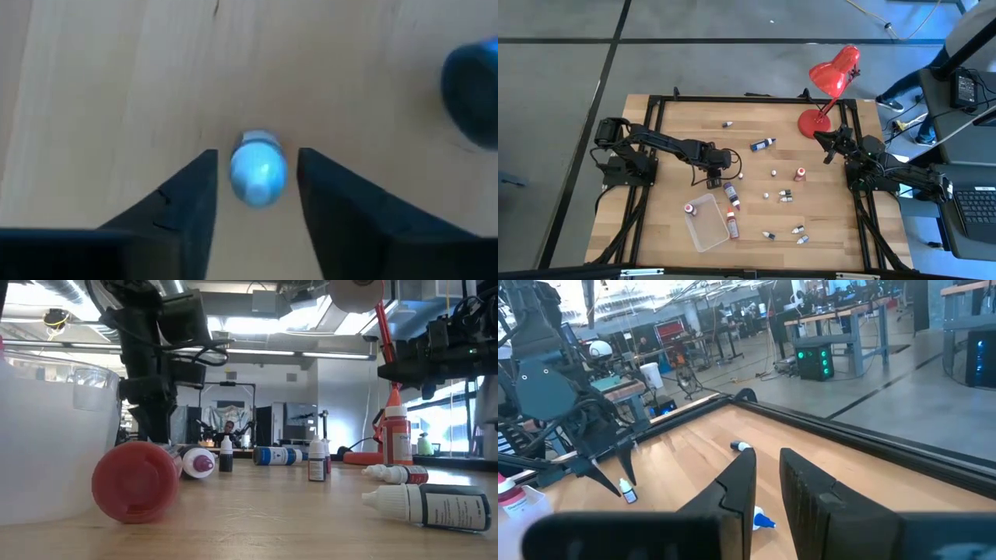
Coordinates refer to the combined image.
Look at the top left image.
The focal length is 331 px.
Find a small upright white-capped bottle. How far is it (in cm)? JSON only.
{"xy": [256, 169], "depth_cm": 9.2}
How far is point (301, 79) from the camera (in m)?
0.126
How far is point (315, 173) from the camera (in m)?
0.087
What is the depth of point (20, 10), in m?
0.134
